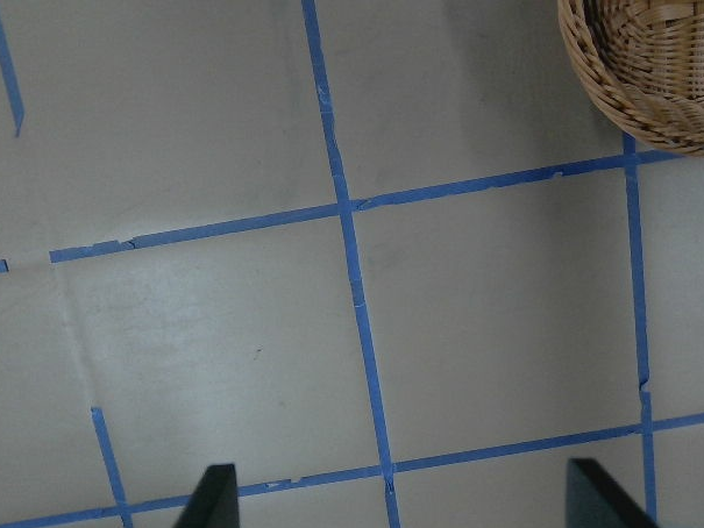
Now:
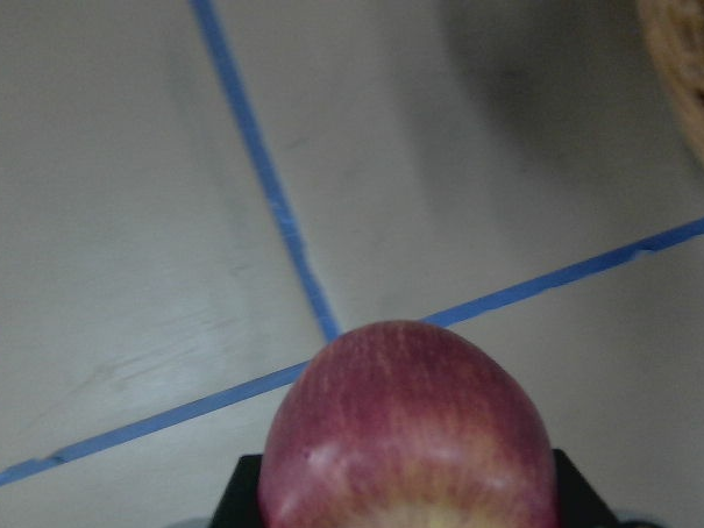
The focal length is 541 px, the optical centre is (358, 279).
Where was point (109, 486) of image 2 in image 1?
[162, 275]
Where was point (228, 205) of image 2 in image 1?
[292, 84]
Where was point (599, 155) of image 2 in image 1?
[535, 99]
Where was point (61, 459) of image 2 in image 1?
[134, 245]
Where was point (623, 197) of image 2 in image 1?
[548, 131]
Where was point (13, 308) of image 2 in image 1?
[136, 127]
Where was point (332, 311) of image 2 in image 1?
[343, 172]
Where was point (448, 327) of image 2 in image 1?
[424, 200]
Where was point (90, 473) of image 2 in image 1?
[151, 261]
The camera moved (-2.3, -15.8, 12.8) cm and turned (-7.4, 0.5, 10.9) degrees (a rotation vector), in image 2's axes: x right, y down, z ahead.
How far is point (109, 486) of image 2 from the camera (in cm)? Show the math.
Match in image 1: (162, 275)
Lens distortion: small
With the camera's turn undone = (162, 275) rotated by (7.4, -0.5, -10.9) degrees = (152, 243)
Parallax in y = 243 - 486 = -243 px
Pixels from centre = 243 - 279 = -36 px
Depth = (focal length * move down - pixels from centre * move ahead) / parallax = (541 * (-15.8) - (-36) * 12.8) / (-243) = (-8547.8 - (-460.8)) / (-243) = -8087 / (-243) = 33.3 cm
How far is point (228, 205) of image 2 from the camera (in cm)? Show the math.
Match in image 1: (292, 84)
Lens distortion: small
With the camera's turn undone = (292, 84) rotated by (7.4, -0.5, -10.9) degrees = (239, 19)
Parallax in y = 19 - 205 = -186 px
Pixels from centre = 19 - 279 = -260 px
Depth = (focal length * move down - pixels from centre * move ahead) / parallax = (541 * (-15.8) - (-260) * 12.8) / (-186) = (-8547.8 - (-3328)) / (-186) = -5219.8 / (-186) = 28.1 cm
